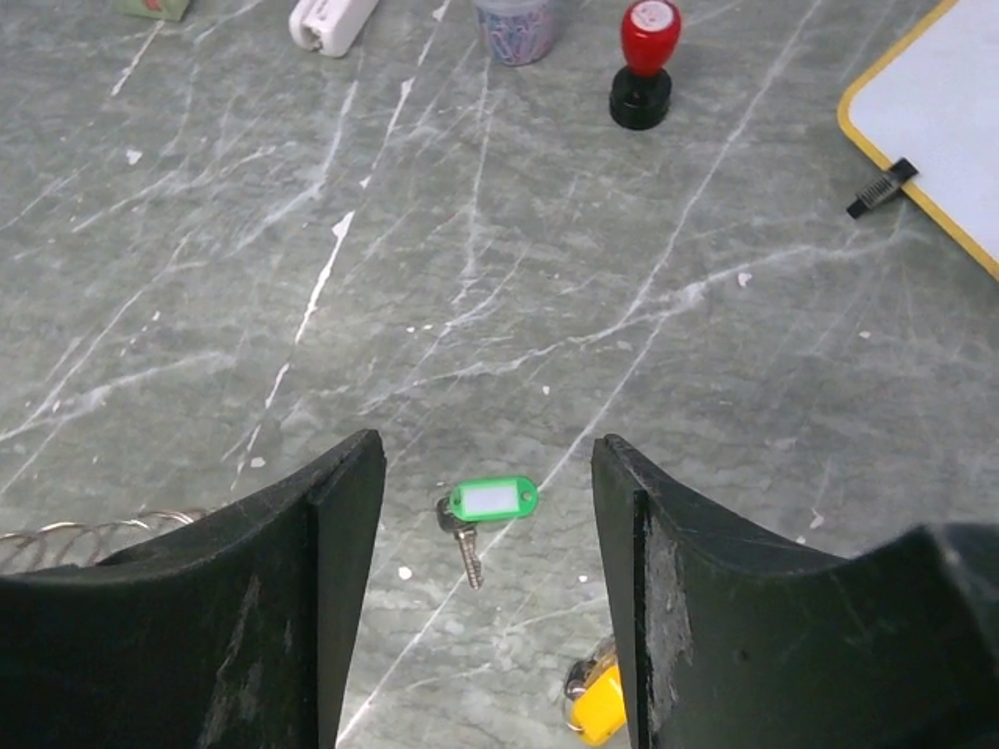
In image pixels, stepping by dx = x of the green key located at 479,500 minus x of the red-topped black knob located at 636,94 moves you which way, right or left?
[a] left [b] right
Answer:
a
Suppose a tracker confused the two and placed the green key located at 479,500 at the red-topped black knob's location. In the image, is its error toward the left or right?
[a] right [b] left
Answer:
a
